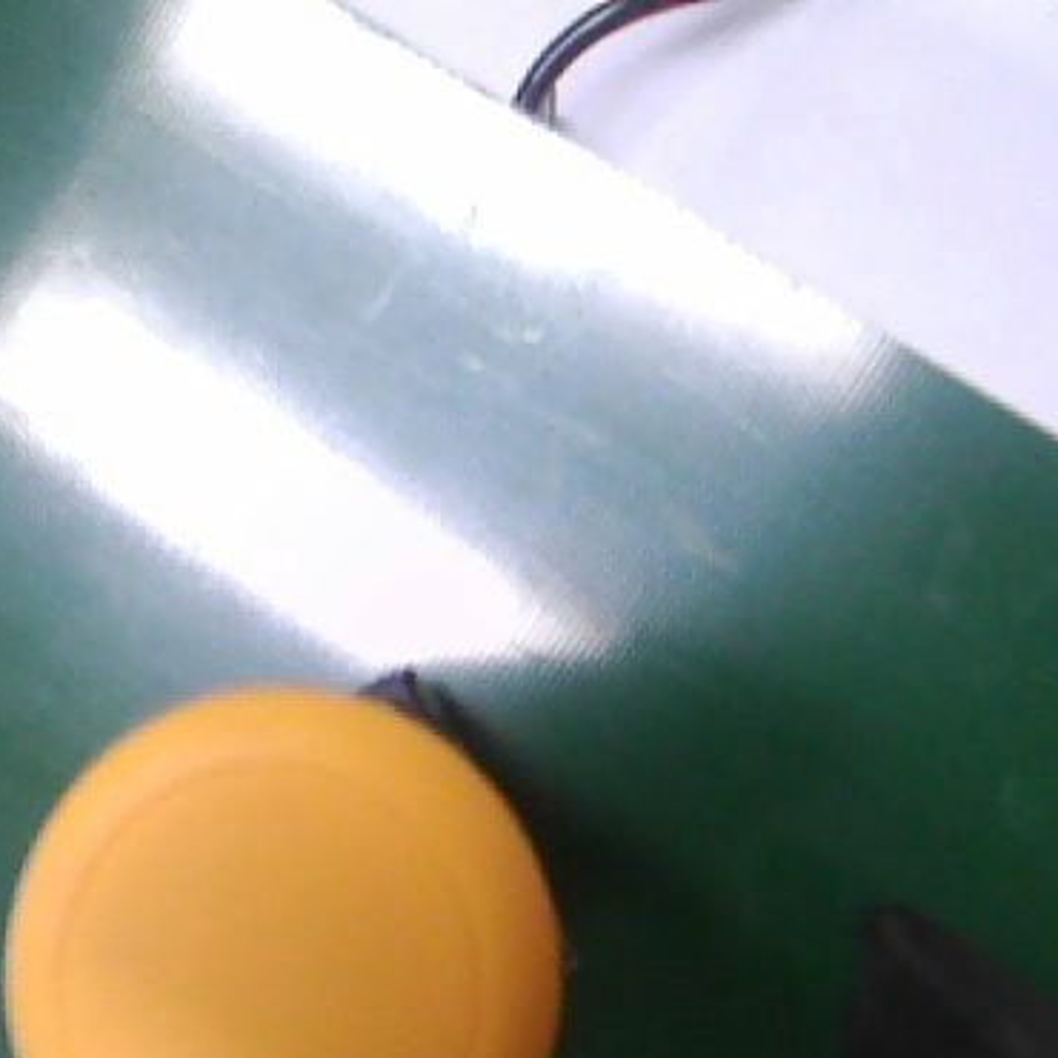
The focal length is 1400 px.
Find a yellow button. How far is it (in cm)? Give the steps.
Location: (287, 973)
Endpoints: (7, 980), (564, 980)
Size in pixels = 564 - 7 = 557 px
True size ≈ 4.1 cm
Distance from the camera = focal length · true size / size in pixels = 1400 · 4.1 / 557 = 10.3 cm
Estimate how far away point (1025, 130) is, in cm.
23.5
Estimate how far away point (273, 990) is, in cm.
9.9
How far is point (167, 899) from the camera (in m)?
0.101
